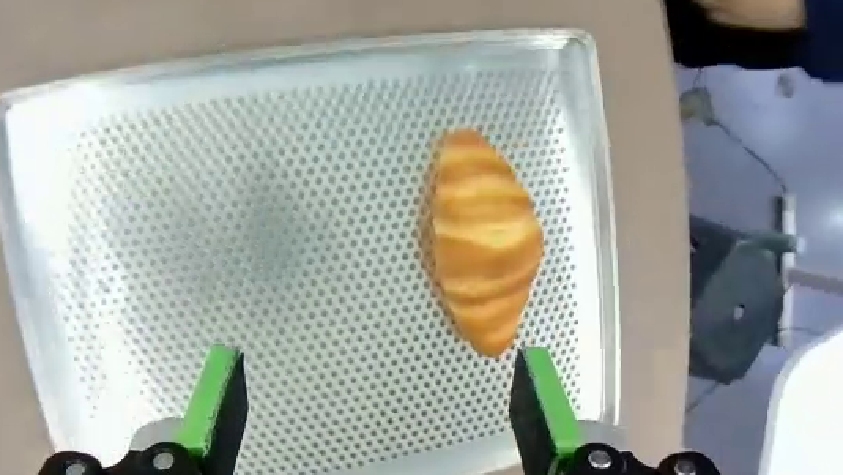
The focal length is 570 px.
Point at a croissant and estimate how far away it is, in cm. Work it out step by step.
Pixel: (487, 237)
Edges: (485, 139), (485, 354)
Span in pixels = 354 - 139 = 215 px
True span ≈ 13.4 cm
Distance from the camera = focal length · true span / span in pixels = 570 · 13.4 / 215 = 35.5 cm
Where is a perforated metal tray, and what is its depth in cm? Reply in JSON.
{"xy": [224, 198], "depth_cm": 34.0}
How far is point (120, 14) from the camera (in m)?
0.32
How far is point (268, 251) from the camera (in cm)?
34.7
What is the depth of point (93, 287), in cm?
32.6
